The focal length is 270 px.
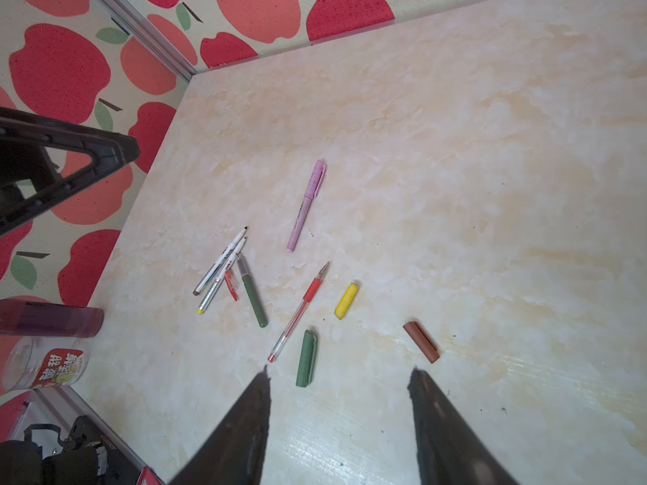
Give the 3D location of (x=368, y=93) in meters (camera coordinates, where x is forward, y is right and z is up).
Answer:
(0.415, 0.073, 0.220)

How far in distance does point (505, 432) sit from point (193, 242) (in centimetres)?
50.6

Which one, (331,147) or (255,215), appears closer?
(331,147)

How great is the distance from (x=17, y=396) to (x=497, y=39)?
1.049 metres

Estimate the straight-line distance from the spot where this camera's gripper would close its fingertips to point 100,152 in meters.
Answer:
0.186

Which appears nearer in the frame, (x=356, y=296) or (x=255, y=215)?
(x=356, y=296)

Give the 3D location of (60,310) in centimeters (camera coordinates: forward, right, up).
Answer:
(53.1, -47.6, -11.4)

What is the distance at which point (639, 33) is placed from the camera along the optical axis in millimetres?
259

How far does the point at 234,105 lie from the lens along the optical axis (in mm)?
588

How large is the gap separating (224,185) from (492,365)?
1.592ft

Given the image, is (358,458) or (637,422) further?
(358,458)

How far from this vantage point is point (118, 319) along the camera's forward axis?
0.549 metres

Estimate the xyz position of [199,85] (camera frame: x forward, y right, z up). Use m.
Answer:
(0.698, -0.314, 0.377)

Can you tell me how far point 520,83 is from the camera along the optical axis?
1.001ft

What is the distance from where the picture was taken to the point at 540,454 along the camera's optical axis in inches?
8.48

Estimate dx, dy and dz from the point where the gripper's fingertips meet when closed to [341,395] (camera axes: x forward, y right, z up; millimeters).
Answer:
(209, 17, -111)

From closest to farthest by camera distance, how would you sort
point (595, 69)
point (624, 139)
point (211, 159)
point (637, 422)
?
point (637, 422)
point (624, 139)
point (595, 69)
point (211, 159)

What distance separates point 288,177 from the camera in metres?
0.445

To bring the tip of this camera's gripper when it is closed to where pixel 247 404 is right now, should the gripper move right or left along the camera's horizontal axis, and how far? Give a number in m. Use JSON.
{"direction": "left", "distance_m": 0.027}

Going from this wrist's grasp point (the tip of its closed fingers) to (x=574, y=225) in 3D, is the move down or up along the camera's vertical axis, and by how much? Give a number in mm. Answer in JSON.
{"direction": "up", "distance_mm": 62}

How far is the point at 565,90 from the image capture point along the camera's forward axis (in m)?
0.279

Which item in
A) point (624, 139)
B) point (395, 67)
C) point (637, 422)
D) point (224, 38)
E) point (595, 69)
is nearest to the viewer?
point (637, 422)

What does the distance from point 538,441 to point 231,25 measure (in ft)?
2.649

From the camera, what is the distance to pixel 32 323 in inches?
19.57

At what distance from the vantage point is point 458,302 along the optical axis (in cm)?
27.4

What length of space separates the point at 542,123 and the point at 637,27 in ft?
0.438

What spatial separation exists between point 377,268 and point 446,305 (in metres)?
0.086
